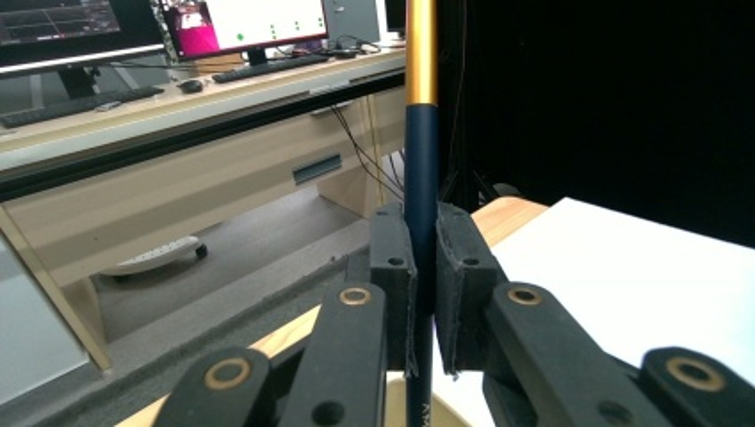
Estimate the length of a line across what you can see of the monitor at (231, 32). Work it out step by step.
Physical span ≈ 60.9 cm
Edges: (164, 32), (326, 32)
Apparent span = 326 - 164 = 162 px
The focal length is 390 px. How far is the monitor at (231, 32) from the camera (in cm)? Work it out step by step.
Depth = focal length × physical span / apparent span = 390 × 60.9 / 162 = 146.6 cm
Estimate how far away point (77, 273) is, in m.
1.11
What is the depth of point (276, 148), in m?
1.36
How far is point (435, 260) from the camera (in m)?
0.10
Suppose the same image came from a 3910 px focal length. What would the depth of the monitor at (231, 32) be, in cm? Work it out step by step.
Depth = focal length × physical span / apparent span = 3910 × 60.9 / 162 = 1469.9 cm
